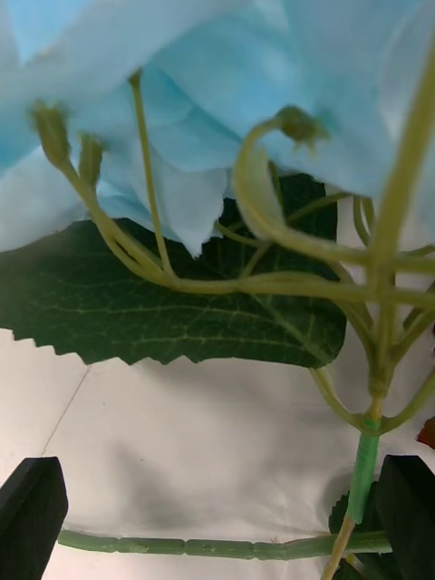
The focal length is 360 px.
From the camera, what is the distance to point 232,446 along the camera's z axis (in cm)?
13.2

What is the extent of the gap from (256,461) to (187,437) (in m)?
0.028

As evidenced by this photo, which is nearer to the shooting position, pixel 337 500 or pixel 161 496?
pixel 337 500

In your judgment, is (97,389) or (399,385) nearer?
(399,385)

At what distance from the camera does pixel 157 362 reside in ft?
0.433

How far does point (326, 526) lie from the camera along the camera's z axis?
12.7 centimetres

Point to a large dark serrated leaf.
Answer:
(172, 308)

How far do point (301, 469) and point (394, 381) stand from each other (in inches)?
1.82

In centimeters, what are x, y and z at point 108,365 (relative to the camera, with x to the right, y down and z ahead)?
(-4.1, 2.9, 13.9)

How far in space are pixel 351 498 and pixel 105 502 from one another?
0.103m

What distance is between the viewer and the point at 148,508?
149mm

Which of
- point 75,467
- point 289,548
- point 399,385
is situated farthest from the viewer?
point 75,467

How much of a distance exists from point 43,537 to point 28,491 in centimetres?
1.3

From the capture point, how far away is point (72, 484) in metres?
0.157

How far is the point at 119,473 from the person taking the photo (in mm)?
149

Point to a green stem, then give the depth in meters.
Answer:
(218, 547), 0.143 meters

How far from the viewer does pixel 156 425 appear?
139mm

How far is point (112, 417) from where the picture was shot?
0.144 metres

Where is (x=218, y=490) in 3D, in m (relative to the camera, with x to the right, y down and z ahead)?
(0.002, 0.077, 0.137)
